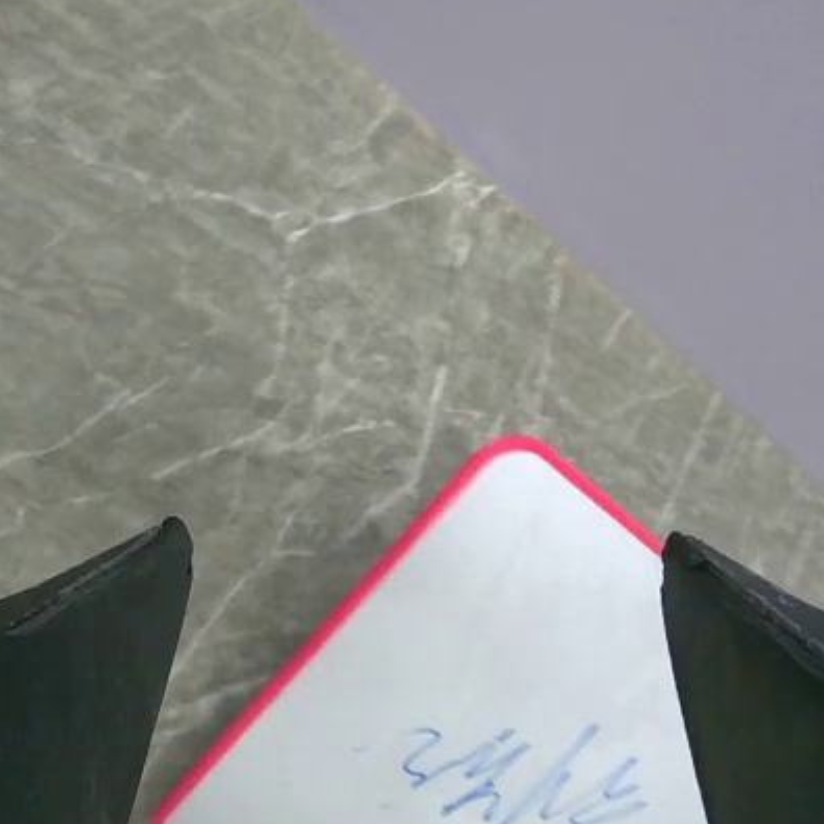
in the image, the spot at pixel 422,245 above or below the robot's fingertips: above
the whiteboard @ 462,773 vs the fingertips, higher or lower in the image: lower
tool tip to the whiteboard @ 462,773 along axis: 0.065 m
